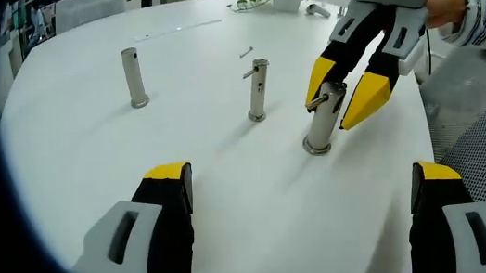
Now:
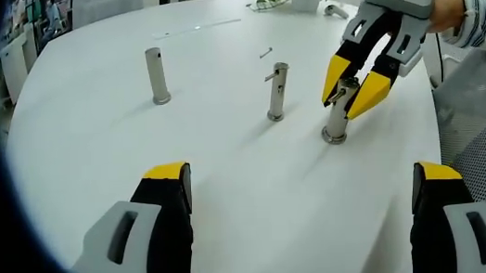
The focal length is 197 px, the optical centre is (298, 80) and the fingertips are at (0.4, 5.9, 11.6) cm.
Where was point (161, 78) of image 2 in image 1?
[138, 79]
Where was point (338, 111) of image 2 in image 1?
[320, 120]
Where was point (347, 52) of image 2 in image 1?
[332, 52]
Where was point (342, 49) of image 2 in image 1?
[328, 50]
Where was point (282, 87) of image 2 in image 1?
[262, 85]
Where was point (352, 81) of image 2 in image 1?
[339, 86]
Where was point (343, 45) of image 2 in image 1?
[329, 46]
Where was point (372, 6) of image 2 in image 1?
[361, 4]
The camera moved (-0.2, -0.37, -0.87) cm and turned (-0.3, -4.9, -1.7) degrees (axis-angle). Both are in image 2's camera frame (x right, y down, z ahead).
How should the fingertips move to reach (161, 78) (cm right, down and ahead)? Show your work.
In image 1: (138, 79)
Lens distortion: too large to triangulate
Depth ≈ 18.4 cm
Right of the camera ≈ -15.5 cm
Down from the camera ≈ -0.2 cm
From the fingertips = (right, down, depth) − fingertips = (-15.5, -0.2, 18.4) − (0.4, 5.9, 11.6) = (-15.9, -6.1, 6.8) cm
Between the fingers? no
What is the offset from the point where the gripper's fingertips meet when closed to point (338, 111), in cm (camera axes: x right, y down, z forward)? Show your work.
In image 1: (320, 120)
Lens distortion: small
Corrected for the turn = (320, 120) rotated by (0.3, 4.9, 1.7) degrees = (336, 120)
Disparity in y = 120 − 111 = 9 px, too small to triangulate
Depth ≈ 17.5 cm
Right of the camera ≈ 3.6 cm
Down from the camera ≈ 2.9 cm
From the fingertips = (right, down, depth) − fingertips = (3.6, 2.9, 17.5) − (0.4, 5.9, 11.6) = (3.2, -3.0, 5.9) cm
Between the fingers? no
